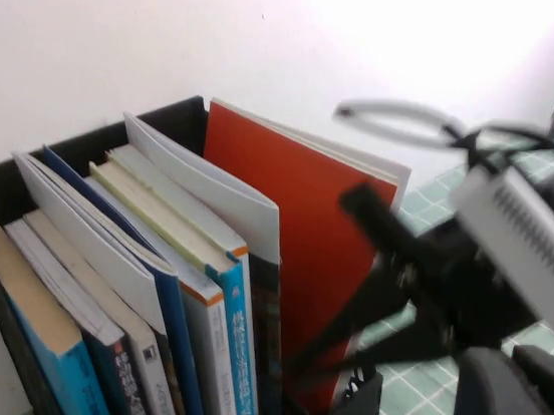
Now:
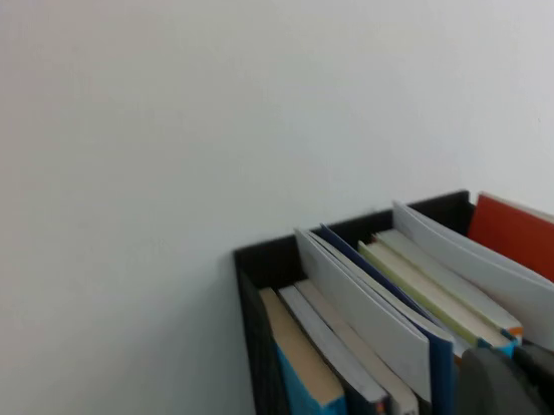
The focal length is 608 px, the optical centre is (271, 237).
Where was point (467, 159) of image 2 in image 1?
[196, 63]
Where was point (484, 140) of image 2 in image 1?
[211, 42]
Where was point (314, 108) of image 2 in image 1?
[12, 16]
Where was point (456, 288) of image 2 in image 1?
[188, 209]
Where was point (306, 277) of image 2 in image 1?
[36, 206]
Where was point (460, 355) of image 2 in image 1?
[189, 284]
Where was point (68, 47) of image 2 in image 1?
out of view
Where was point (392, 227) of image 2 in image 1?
[128, 141]
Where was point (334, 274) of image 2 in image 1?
[60, 209]
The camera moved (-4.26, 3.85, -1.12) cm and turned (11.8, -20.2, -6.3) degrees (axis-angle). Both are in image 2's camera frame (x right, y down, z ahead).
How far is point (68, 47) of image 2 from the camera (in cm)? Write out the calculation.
Same point in image 1: out of view, so can't triangulate
Depth ≈ 45.0 cm
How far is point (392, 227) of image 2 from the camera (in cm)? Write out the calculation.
Same point in image 1: (128, 141)
Lens distortion: small
Corrected for the turn = (128, 141) rotated by (-11.8, 20.2, 6.3) degrees = (350, 266)
Parallax in x = 350 - 392 = -42 px
Pixels from centre = 350 - 271 = 79 px
Depth = (focal length × move right - pixels from centre × move ahead) / parallax = (608 × (-4.26) - 79 × (-1.12)) / (-42) = (-2590.08 - (-88.48)) / (-42) = -2501.6 / (-42) = 59.6 cm
